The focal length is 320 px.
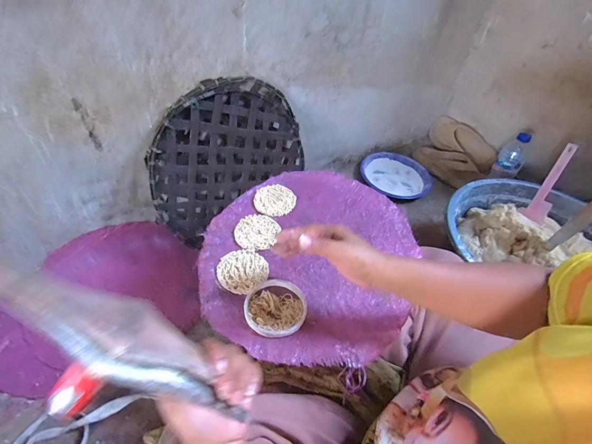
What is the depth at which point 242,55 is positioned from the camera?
62.5 centimetres

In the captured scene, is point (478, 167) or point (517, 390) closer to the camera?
point (517, 390)

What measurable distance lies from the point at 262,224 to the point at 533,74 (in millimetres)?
904

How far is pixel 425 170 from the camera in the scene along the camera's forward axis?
1.039 metres

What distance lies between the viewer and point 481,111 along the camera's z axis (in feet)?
3.378

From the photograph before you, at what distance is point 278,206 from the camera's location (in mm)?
591

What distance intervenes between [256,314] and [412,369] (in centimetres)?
27.8

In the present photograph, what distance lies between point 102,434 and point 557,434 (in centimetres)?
60.9

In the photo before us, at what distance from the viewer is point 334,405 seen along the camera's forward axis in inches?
17.60

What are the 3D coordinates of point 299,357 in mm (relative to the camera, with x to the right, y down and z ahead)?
(4, 171, 404)

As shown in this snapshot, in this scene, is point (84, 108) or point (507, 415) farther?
point (84, 108)

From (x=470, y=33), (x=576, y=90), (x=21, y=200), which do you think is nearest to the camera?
(x=21, y=200)

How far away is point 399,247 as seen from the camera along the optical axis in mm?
552

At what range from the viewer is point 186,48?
0.557 m

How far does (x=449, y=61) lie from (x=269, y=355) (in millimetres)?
1049

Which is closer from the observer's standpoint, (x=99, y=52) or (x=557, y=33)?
(x=99, y=52)

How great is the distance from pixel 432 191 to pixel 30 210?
3.255 feet

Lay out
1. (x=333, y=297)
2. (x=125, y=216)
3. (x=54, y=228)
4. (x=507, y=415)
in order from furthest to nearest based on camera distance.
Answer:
(x=125, y=216), (x=54, y=228), (x=333, y=297), (x=507, y=415)

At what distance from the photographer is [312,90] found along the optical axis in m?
0.772

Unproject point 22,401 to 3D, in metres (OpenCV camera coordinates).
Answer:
(-0.456, 0.300, 0.532)

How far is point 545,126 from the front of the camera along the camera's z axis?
0.910 meters

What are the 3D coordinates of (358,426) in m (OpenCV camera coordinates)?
(0.087, 0.284, 0.443)

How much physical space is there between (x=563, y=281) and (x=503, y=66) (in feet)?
2.883
